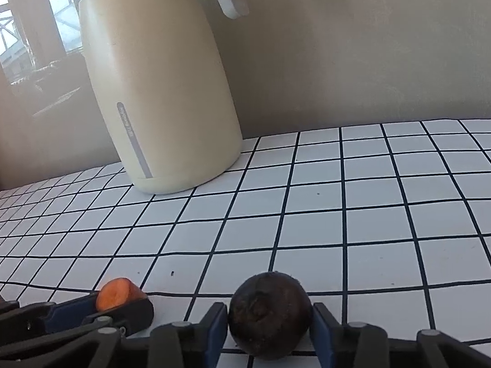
Q1. If you cut the photo vertically between the dark round fruit at pixel (271,308) and the cream thermos jug, would the cream thermos jug be on the right-hand piece?
A. yes
B. no
A1. B. no

Q2. From the camera's view, does putting your hand on the right side of the cream thermos jug and pushing move the cream thermos jug toward the dark round fruit at pixel (271,308)?
A. yes
B. no
A2. B. no

Q3. Comparing closeness to the camera, which of these claims is accurate: the cream thermos jug is nearer or the dark round fruit at pixel (271,308) is nearer?
A. the dark round fruit is nearer
B. the cream thermos jug is nearer
A3. A. the dark round fruit is nearer

